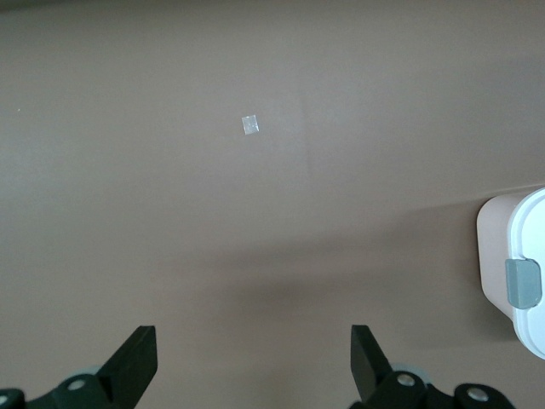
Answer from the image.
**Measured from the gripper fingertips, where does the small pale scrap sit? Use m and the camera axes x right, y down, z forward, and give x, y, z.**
(-0.033, -0.208, 0.389)

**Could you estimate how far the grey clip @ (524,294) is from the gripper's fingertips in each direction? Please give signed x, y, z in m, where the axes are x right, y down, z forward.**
(0.326, 0.047, 0.250)

